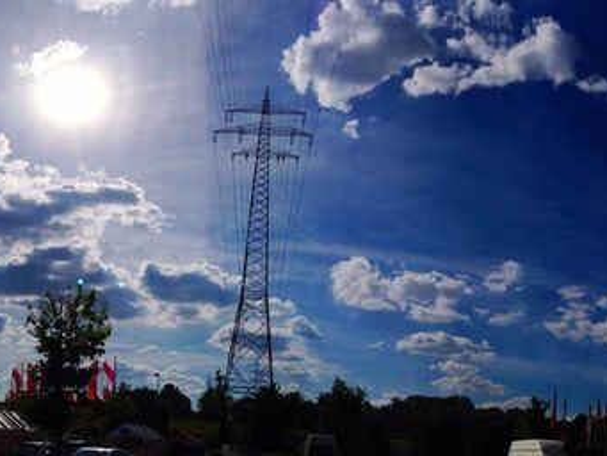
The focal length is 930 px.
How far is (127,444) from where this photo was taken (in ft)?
201

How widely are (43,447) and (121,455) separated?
11.0 meters

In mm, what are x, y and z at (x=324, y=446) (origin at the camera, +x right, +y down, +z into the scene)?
(1136, 11247, 47876)

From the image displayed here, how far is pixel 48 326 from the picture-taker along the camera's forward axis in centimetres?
4488

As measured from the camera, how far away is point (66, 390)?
1758 inches

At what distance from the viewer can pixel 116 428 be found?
69.4 m

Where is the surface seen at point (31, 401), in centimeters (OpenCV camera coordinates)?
(-1272, 815, 4483)

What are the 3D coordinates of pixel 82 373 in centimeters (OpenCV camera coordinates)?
(-1044, 690, 4522)

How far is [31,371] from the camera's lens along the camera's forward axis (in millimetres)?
45373

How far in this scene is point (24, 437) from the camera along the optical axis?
158 ft

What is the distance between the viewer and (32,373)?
45140 mm

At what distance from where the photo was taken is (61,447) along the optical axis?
43928mm

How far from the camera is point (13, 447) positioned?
153ft
